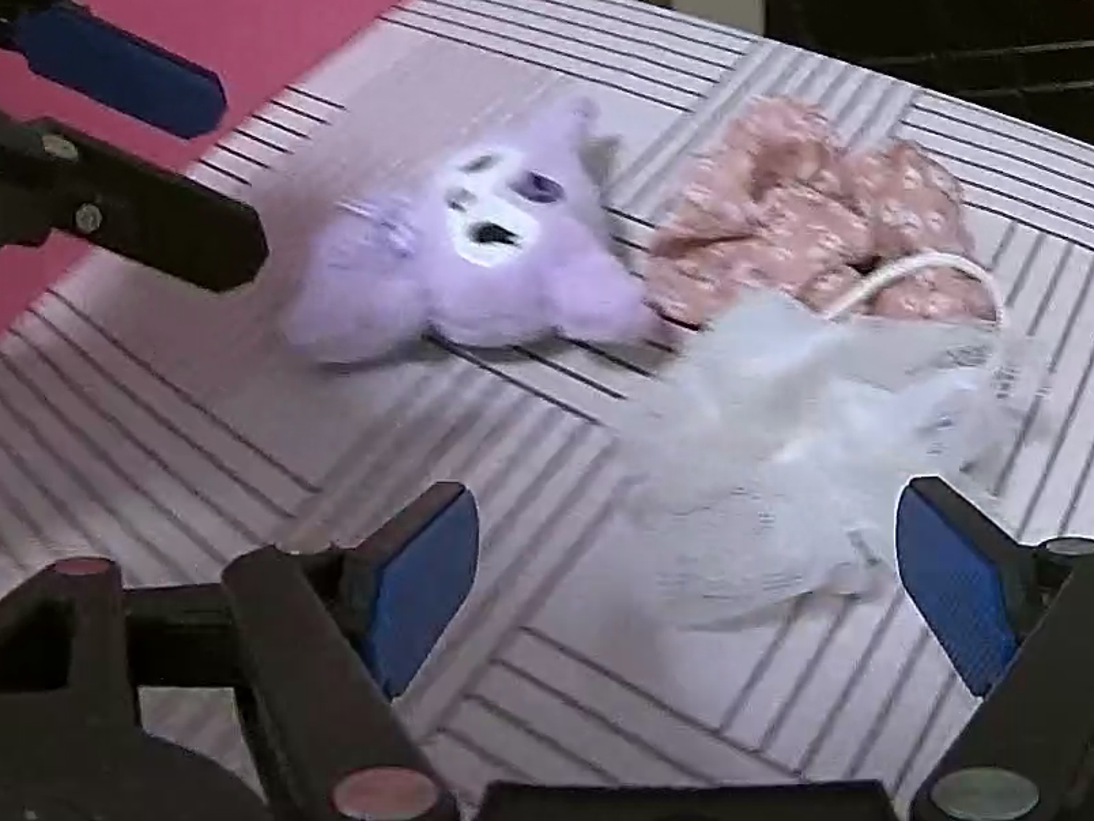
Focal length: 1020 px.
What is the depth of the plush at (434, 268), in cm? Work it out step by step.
Real span ~ 9.6 cm
Endpoints: (288, 313), (604, 218)
Apparent span = sqrt((604 - 288)**2 + (313 - 218)**2) = 330 px
Distance from the camera = focal length * real span / apparent span = 1020 * 9.6 / 330 = 29.7 cm
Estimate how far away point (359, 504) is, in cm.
25.6
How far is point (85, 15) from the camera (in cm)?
20.8
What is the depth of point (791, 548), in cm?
20.9
